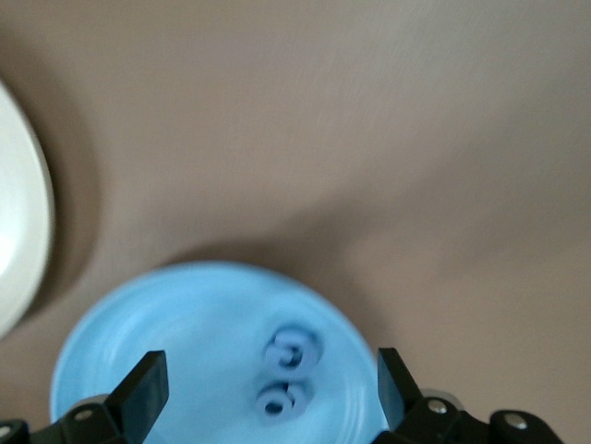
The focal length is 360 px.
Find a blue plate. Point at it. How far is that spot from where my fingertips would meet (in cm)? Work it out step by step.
Where the fingertips would meet: at (274, 353), depth ≈ 16.4 cm
Blue plate: at (214, 314), depth ≈ 21.4 cm
Ahead = object depth - fingertip depth = 21.4 - 16.4 = 5.0 cm
Right of the fingertips ≈ -3.9 cm
Down from the fingertips ≈ -0.5 cm
Straight-line distance = √(ahead² + right² + down²) = √(5.0² + (-3.9)² + (-0.5)²) = 6.4 cm
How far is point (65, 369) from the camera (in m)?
0.208
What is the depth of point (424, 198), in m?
0.207
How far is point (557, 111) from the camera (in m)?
0.197
